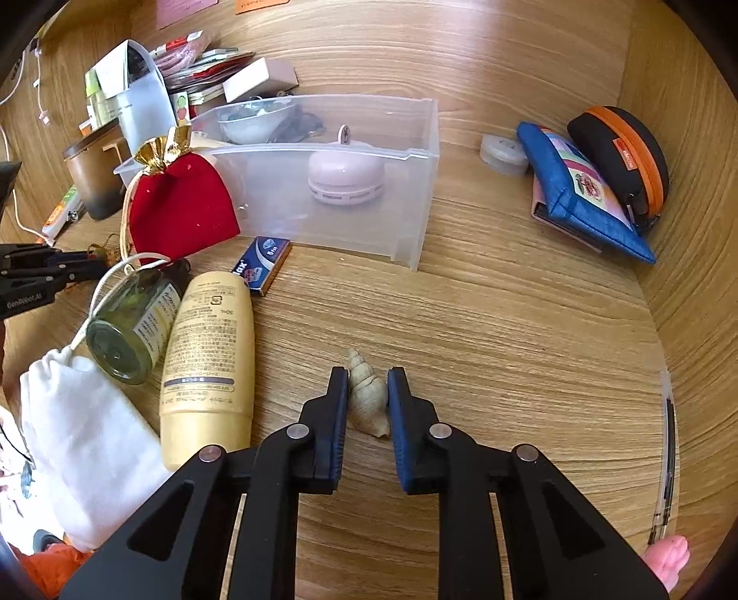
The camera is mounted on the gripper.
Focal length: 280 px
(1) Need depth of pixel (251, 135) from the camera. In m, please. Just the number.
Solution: 0.278
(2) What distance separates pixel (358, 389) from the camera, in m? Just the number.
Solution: 0.118
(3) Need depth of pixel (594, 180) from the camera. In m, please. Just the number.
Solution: 0.166
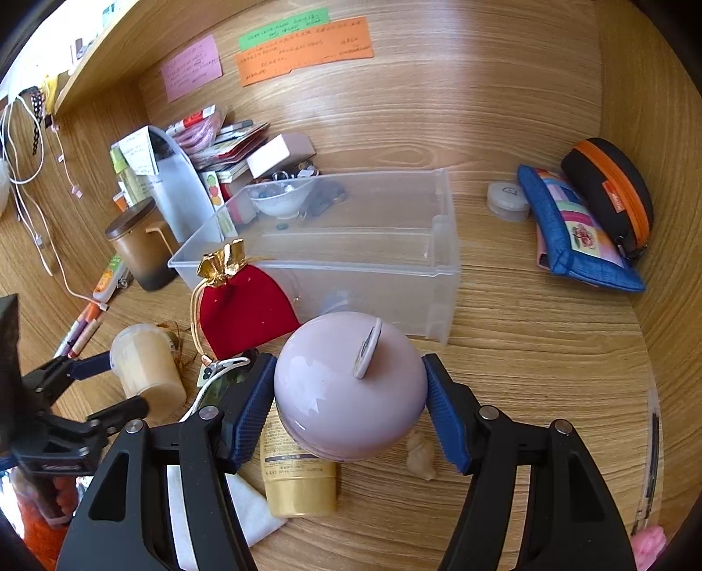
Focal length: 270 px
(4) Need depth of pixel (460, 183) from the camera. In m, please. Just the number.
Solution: 0.346
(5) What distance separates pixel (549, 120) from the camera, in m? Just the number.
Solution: 0.225
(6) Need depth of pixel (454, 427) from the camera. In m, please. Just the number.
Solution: 0.070
